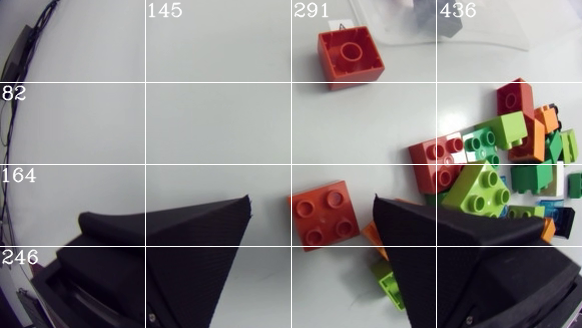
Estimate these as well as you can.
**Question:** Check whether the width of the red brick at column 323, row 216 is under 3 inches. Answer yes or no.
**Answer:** yes

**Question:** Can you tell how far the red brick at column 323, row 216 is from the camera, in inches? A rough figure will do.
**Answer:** Somewhere near 4 inches.

